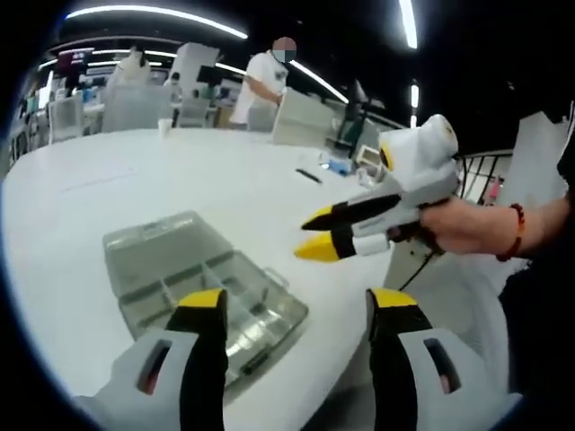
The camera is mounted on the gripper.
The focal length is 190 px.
Which is closer to the camera if you compare the spot at pixel x=413, y=119 and the spot at pixel x=419, y=187? Answer in a sentence. Answer: The spot at pixel x=419, y=187 is closer.
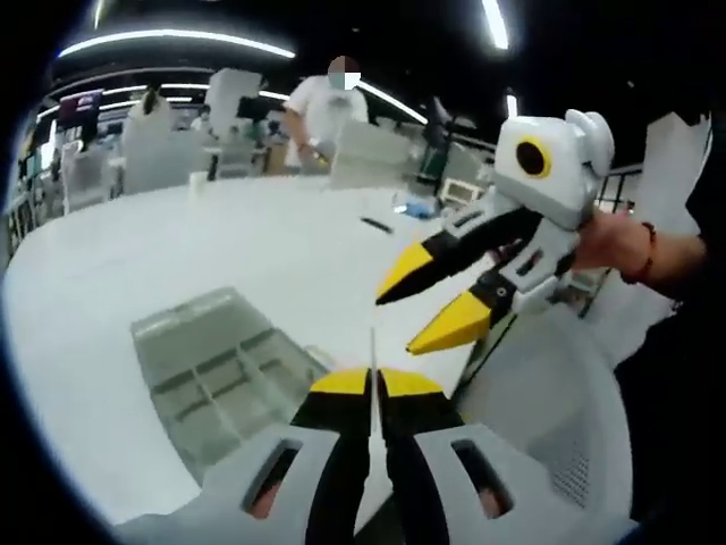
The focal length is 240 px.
Which is closer to the camera if you compare the spot at pixel x=425, y=333 and the spot at pixel x=404, y=411? Answer in a sentence. Answer: The spot at pixel x=404, y=411 is closer.
